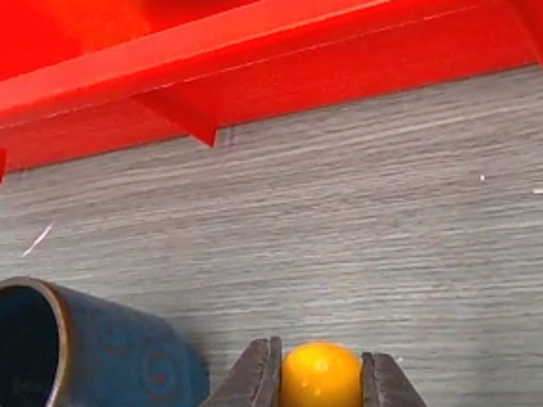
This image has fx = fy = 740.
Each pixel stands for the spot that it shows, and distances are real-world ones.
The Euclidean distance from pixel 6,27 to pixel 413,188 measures 30.1 centimetres.
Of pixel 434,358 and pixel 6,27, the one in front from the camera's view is pixel 434,358.
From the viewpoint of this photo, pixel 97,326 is 24.9 centimetres away.
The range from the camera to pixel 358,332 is 26.6 centimetres.
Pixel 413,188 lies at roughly 27.3 centimetres from the camera.
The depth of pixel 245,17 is 23.8 centimetres.
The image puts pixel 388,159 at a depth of 28.3 centimetres.
